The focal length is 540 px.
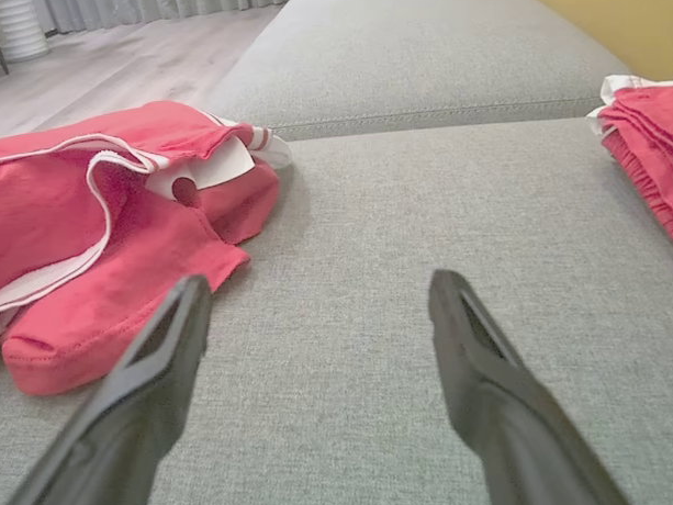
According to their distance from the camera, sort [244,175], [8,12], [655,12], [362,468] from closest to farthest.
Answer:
[362,468]
[244,175]
[655,12]
[8,12]

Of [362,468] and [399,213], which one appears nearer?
[362,468]

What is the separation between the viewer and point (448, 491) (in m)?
0.181

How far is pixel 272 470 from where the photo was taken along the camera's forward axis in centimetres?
19.3

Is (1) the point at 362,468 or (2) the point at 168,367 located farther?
(1) the point at 362,468

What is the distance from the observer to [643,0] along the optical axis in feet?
2.167

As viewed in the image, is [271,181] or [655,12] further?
[655,12]

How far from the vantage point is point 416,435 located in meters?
0.198

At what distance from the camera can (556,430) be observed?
0.073 metres

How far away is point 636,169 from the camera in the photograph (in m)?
0.287

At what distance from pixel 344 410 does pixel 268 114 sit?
0.488m

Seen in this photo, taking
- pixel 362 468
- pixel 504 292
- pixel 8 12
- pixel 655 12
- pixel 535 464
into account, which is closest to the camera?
pixel 535 464

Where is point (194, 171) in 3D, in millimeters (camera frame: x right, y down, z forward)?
(-76, -43, 285)

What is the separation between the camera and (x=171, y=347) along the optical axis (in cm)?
8.6

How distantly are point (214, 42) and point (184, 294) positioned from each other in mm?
3016

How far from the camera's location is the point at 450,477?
0.608 ft

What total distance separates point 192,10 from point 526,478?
13.625ft

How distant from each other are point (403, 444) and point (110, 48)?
3413mm

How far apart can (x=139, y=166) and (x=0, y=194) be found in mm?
69

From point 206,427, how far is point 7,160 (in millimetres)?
173

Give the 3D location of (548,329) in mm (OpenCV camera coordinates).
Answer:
(89, 33, 232)

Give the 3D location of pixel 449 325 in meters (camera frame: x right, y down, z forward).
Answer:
(0.019, 0.013, 0.094)

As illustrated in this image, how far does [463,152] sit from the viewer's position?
39.5 cm
